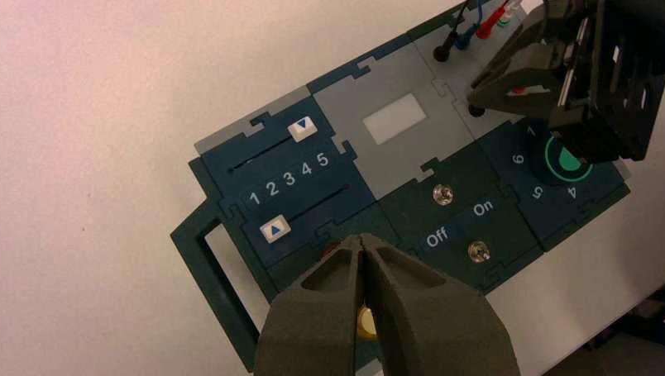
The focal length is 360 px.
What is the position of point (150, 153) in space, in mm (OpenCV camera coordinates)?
(-180, -34, 355)

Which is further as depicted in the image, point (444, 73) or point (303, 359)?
point (444, 73)

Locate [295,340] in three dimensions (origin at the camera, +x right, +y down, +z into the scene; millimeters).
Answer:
(-7, 30, 71)

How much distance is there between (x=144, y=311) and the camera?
338 mm

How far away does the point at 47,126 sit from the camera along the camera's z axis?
0.350 meters

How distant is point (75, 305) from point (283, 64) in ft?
1.010

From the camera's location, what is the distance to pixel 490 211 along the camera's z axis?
0.955 ft

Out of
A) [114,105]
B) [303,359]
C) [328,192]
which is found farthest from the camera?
[114,105]

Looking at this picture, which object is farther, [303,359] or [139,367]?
[139,367]

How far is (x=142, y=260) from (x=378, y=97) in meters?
0.266

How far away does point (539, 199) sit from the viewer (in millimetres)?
296

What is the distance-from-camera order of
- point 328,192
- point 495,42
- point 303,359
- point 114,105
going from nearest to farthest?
point 303,359 → point 328,192 → point 495,42 → point 114,105

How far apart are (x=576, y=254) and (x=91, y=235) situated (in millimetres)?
498

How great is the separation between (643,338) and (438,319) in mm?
636

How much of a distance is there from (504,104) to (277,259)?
0.202 meters

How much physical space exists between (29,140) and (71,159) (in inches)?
1.74

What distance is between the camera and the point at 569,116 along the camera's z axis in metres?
0.174

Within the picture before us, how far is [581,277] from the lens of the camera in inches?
15.00

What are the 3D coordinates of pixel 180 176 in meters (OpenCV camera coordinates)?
(-0.150, -0.011, 0.356)

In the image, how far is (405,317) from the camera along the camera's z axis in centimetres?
7.7

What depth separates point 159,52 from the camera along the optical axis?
0.369m

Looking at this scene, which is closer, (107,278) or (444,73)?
(444,73)

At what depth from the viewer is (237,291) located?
337 millimetres
